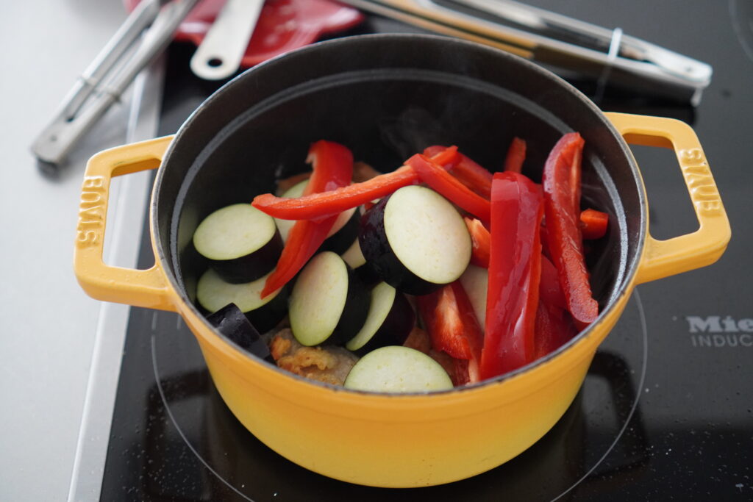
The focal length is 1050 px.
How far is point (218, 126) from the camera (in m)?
0.52
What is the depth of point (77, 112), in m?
0.62
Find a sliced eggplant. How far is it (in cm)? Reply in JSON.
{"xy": [415, 241], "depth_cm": 48.8}
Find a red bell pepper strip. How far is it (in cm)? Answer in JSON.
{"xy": [512, 273], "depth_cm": 47.1}
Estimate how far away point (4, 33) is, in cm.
68.4
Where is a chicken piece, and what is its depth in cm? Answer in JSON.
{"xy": [312, 359], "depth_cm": 49.0}
